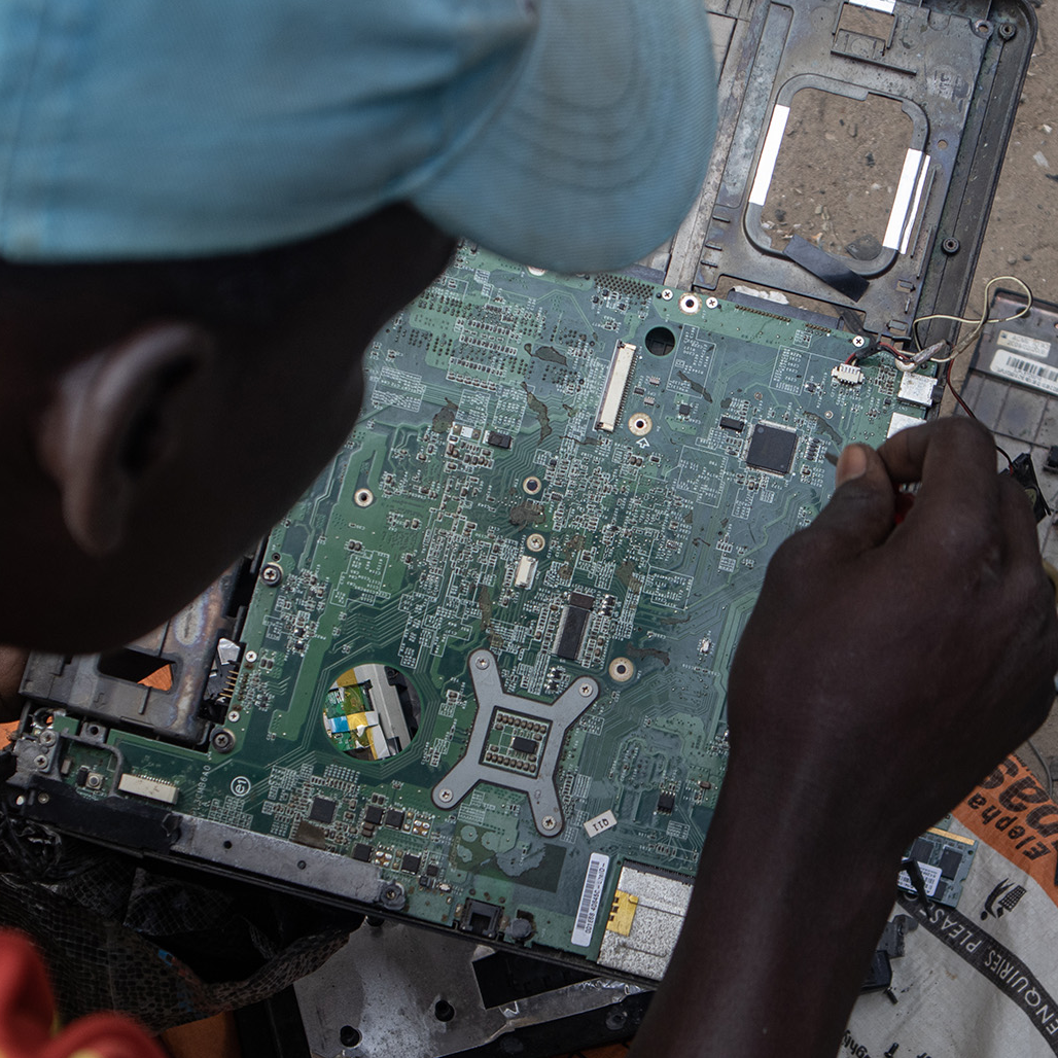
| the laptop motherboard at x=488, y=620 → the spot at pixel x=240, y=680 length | 3.1 in |
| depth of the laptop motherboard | 19.0 in |
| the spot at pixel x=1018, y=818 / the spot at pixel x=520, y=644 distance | 11.3 in |
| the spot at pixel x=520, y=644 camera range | 19.0 in |
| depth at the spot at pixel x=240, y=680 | 18.8 in |
